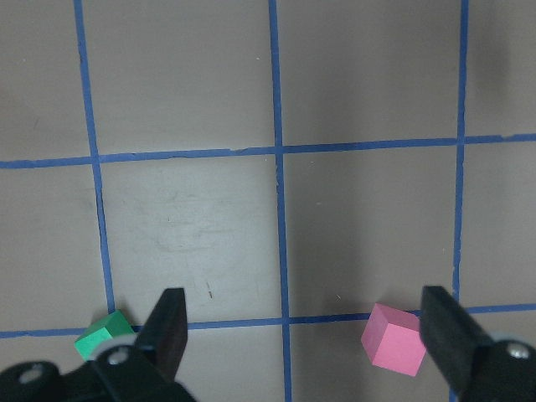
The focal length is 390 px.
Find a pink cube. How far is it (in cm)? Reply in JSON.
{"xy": [391, 342], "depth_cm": 48.8}
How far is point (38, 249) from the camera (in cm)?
52.3
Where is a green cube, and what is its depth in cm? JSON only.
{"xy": [114, 326], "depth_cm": 50.9}
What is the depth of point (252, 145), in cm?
50.8
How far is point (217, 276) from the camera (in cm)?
53.5
